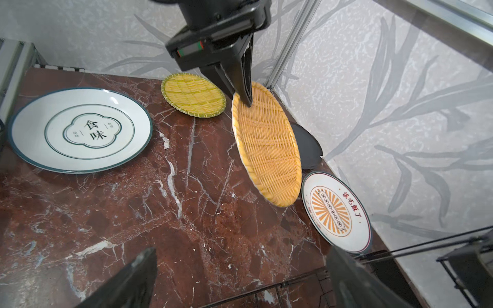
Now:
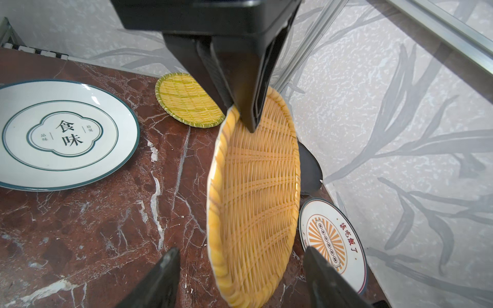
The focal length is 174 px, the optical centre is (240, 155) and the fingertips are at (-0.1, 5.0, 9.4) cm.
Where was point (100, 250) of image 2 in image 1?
[131, 219]
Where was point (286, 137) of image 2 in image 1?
[276, 112]
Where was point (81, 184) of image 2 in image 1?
[110, 167]
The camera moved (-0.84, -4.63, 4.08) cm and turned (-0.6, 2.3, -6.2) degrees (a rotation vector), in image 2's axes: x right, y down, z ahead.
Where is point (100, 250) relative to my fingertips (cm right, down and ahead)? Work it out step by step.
Match in image 1: (131, 219)
Lens distortion: small
With the camera's turn undone = (131, 219) rotated by (0.6, -2.3, 6.2) degrees = (115, 206)
Parallax in y = 206 - 250 = -44 px
Pixels from centre = 206 - 155 = 51 px
Depth = (focal length * move down - pixels from centre * move ahead) / parallax = (174 * (-4.63) - 51 * 4.08) / (-44) = (-805.62 - 208.08) / (-44) = -1013.7 / (-44) = 23.0 cm
Right of the camera: about -18.5 cm
Down from the camera: about 11.8 cm
From the fingertips = (right, down, depth) - fingertips = (-18.5, 11.8, 23.0) - (-0.1, 5.0, 9.4) = (-18.4, 6.8, 13.6) cm
Between the fingers? no
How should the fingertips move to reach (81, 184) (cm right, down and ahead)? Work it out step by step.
Match in image 1: (110, 167)
Lens distortion: small
With the camera's turn undone = (110, 167) rotated by (0.6, -2.3, 6.2) degrees = (98, 151)
Parallax in y = 151 - 184 = -33 px
Pixels from centre = 151 - 155 = -4 px
Depth = (focal length * move down - pixels from centre * move ahead) / parallax = (174 * (-4.63) - (-4) * 4.08) / (-33) = (-805.62 - (-16.32)) / (-33) = -789.3 / (-33) = 23.9 cm
Right of the camera: about -21.8 cm
Down from the camera: about 3.8 cm
From the fingertips = (right, down, depth) - fingertips = (-21.8, 3.8, 23.9) - (-0.1, 5.0, 9.4) = (-21.7, -1.2, 14.5) cm
Between the fingers? no
